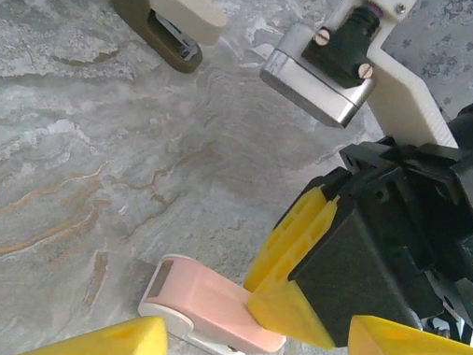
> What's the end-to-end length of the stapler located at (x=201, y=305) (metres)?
0.067
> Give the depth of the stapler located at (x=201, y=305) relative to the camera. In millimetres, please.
155
